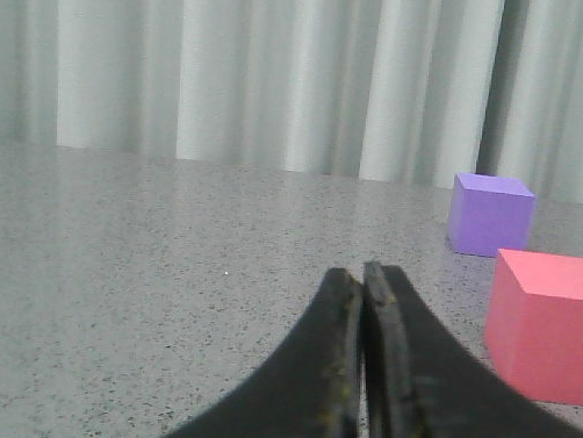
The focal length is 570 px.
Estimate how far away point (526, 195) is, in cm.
49.1
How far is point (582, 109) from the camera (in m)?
0.73
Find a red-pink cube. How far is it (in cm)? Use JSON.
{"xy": [560, 324], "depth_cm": 29.5}
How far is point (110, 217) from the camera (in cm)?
49.1
